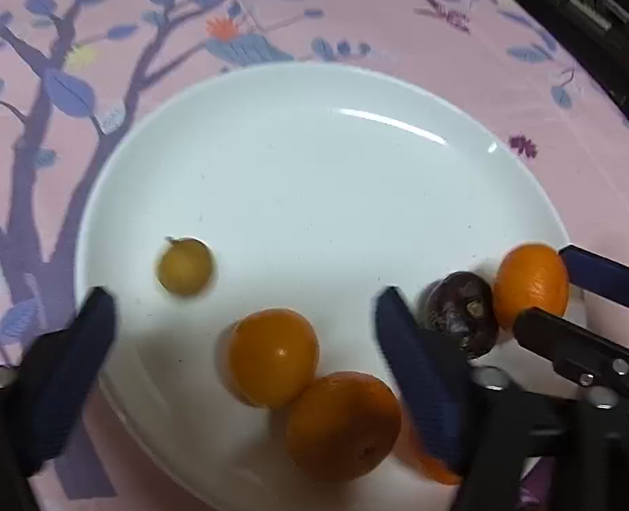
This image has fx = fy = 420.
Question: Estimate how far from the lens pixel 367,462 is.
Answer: Approx. 13.6 cm.

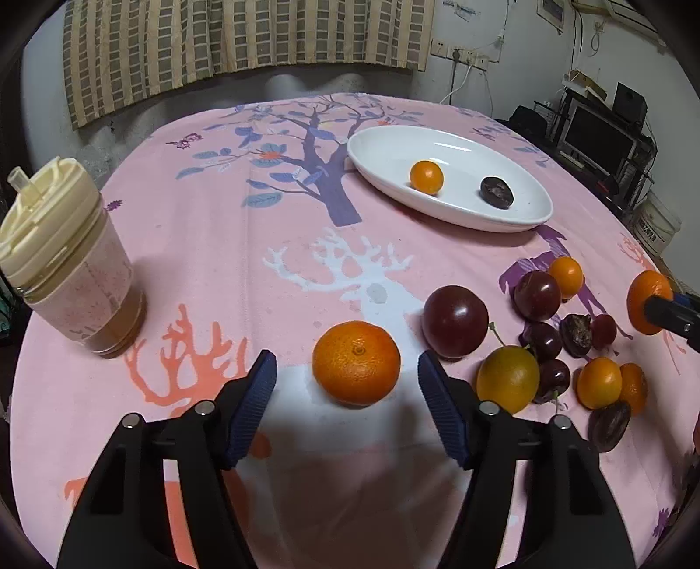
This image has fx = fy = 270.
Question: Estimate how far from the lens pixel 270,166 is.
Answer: Approx. 29.1 cm.

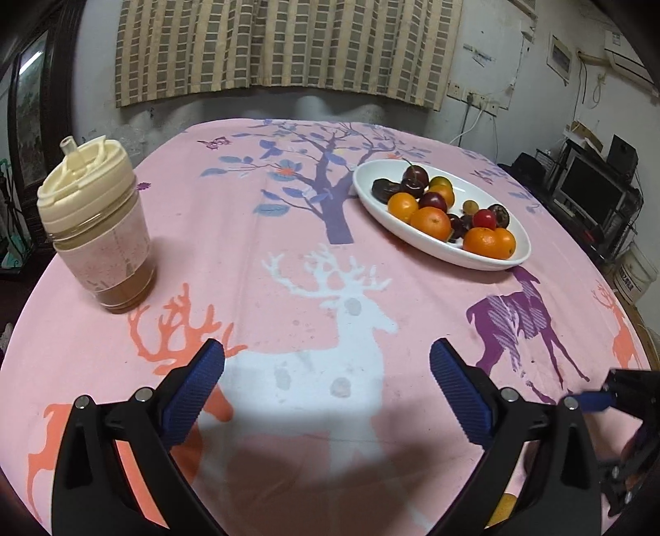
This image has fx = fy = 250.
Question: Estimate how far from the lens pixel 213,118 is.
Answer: Approx. 87.0 cm.

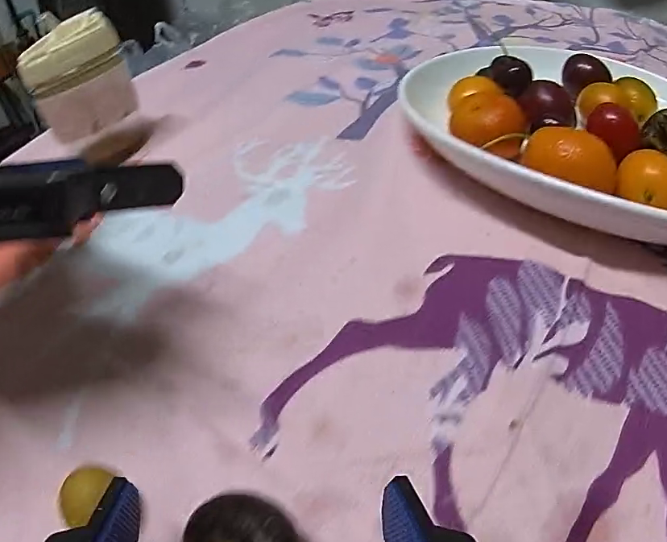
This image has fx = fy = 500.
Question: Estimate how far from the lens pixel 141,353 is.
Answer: Approx. 19.9 cm.

